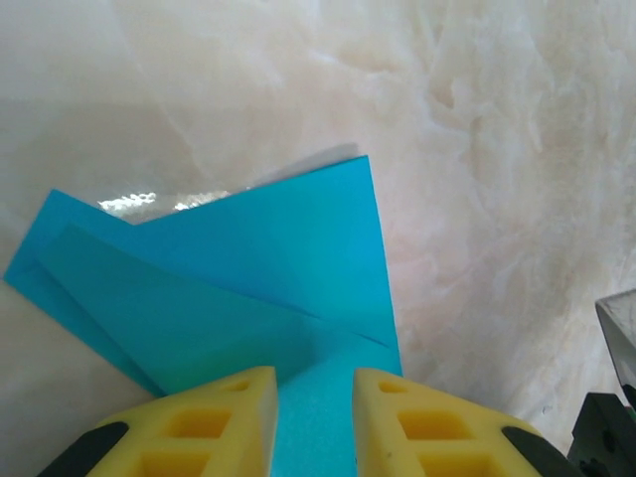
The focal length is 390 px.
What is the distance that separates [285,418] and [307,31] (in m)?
0.094

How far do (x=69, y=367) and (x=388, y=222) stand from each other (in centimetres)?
8.4

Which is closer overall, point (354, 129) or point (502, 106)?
point (354, 129)

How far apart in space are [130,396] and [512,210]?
0.152 meters

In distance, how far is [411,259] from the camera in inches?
4.85

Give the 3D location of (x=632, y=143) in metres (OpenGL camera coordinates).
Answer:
(0.207, 0.063, -0.250)

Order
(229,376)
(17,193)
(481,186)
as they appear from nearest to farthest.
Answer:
(17,193)
(229,376)
(481,186)

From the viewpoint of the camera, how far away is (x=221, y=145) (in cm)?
8.0

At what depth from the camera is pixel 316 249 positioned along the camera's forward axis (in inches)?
3.81

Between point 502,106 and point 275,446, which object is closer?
point 275,446

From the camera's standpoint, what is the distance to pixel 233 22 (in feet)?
0.256

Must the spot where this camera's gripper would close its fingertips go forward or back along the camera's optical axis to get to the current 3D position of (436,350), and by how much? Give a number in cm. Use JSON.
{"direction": "forward", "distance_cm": 4.5}

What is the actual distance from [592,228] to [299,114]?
212 millimetres

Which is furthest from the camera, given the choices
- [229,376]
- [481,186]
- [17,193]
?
[481,186]

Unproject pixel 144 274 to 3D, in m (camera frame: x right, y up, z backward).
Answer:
(-0.031, -0.006, -0.073)

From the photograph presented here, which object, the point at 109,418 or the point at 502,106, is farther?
the point at 502,106

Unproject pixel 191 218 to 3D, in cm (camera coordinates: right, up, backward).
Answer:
(-2.4, 0.5, -7.7)

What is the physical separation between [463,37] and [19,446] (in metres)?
0.153

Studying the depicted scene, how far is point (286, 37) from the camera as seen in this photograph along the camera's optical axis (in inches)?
3.38

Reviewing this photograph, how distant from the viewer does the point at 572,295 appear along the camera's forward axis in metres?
0.217

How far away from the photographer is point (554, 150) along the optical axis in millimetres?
179

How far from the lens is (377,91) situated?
0.344 feet

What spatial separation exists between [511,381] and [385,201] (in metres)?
0.126

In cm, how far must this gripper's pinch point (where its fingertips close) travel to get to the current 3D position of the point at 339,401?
1.9

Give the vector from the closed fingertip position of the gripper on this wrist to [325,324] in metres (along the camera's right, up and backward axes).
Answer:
(0.003, 0.013, -0.008)

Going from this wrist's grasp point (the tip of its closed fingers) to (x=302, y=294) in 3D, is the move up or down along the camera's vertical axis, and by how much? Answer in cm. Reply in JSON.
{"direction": "up", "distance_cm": 2.1}

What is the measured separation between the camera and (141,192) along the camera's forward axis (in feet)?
0.235
